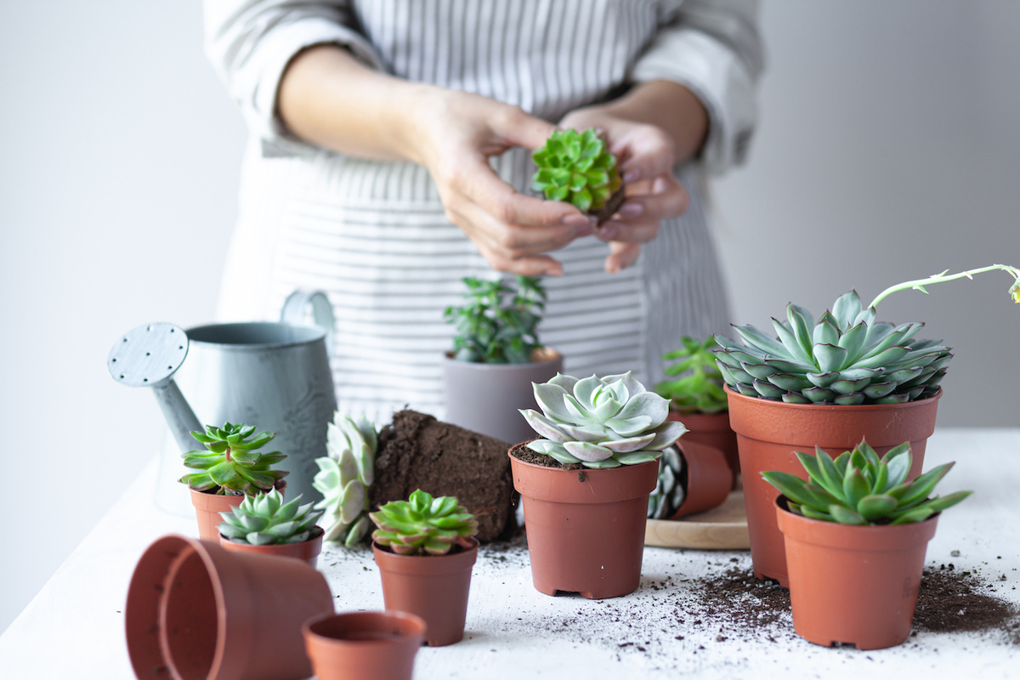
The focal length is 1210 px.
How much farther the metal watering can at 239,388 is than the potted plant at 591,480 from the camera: 123 mm.
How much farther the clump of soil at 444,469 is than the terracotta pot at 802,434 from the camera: 106 mm.
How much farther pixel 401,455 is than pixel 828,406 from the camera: 114 mm.
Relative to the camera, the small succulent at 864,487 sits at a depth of 612 mm.
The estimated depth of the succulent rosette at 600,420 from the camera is 680 mm.
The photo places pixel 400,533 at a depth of 629 mm.
